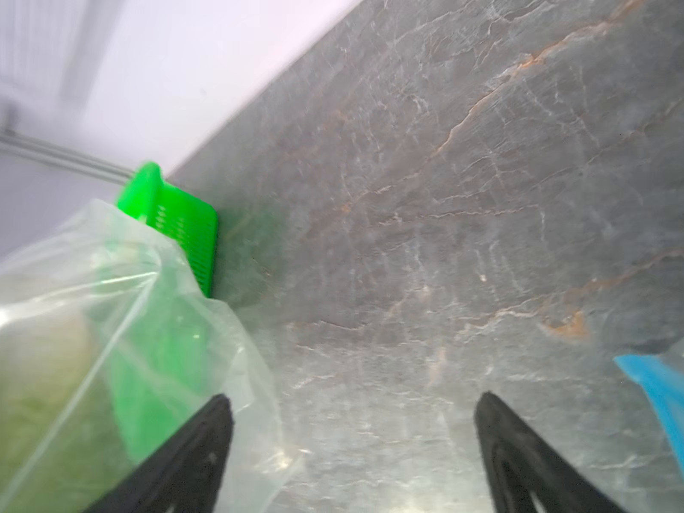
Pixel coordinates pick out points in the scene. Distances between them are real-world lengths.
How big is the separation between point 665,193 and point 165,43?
527 mm

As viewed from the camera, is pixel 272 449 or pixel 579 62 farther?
pixel 272 449

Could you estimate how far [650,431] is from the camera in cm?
11.9

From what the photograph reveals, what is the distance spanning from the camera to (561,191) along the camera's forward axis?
5.98 inches

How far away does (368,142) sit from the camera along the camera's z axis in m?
0.255

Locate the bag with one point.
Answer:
(51, 334)

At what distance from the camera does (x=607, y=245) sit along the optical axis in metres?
0.136

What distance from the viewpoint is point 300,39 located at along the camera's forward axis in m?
0.366

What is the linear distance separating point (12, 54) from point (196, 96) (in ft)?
0.769

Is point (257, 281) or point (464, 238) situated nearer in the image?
point (464, 238)

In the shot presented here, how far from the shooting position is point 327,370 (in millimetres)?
249

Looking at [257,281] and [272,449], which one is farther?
[257,281]

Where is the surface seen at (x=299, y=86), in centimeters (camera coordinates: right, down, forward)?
(-5.0, -19.3, 34.6)

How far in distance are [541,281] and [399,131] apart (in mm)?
149

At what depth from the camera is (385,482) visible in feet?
0.650

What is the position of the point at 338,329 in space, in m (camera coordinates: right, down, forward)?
(-0.002, 0.058, 0.247)

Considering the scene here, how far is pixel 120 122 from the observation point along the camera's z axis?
1.806 feet

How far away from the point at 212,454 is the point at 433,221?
172 mm
